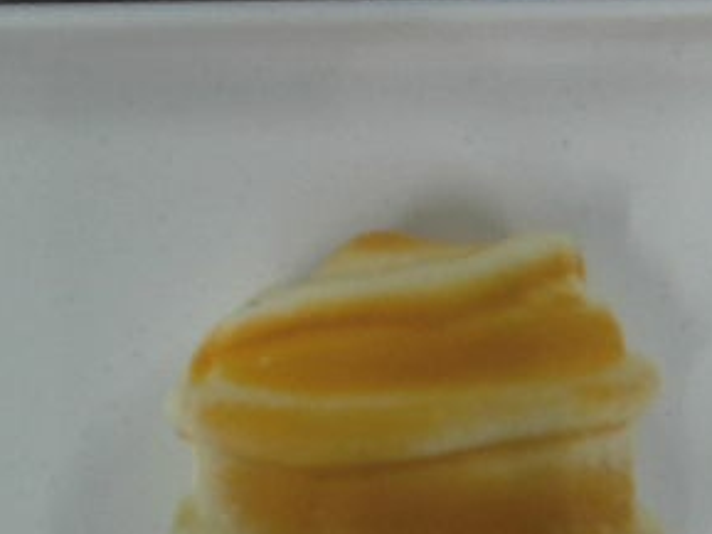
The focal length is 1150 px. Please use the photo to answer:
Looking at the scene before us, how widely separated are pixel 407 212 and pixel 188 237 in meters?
0.033

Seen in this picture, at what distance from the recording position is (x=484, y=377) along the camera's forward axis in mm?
145

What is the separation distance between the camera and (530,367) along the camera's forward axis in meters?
0.147

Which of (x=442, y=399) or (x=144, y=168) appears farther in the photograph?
(x=144, y=168)

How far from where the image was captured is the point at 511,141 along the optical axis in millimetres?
170

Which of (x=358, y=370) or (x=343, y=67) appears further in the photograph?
(x=343, y=67)

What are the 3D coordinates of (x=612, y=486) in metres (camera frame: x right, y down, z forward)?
(0.033, 0.029, 0.152)

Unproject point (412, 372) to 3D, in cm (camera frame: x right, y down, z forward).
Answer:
(0.7, 1.3, 14.4)

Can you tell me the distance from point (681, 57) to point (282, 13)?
57mm

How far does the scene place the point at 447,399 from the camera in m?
0.143

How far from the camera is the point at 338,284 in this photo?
146 millimetres

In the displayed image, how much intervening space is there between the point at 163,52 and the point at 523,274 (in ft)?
0.195

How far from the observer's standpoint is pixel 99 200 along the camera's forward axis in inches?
6.60

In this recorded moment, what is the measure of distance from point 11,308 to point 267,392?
0.049m

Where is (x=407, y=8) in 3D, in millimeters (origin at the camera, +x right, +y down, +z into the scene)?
(7, -35, 161)

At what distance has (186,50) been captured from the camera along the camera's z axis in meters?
0.164

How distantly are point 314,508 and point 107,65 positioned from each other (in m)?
0.070

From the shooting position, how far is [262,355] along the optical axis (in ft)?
0.479

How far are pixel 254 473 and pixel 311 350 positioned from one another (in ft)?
0.057

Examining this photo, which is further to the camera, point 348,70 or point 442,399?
point 348,70

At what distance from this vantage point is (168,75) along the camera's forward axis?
164 mm
